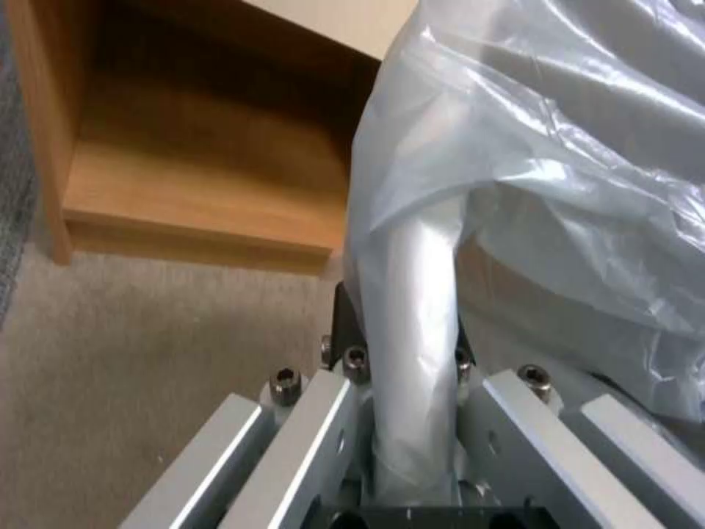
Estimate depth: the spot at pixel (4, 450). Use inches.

roughly 12.2 in

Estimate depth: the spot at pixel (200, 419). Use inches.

roughly 15.3 in

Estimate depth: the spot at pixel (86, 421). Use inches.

roughly 13.5 in

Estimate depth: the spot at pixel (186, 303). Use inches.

roughly 17.2 in

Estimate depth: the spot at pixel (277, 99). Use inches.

roughly 22.9 in

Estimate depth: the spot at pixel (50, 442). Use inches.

roughly 12.8 in

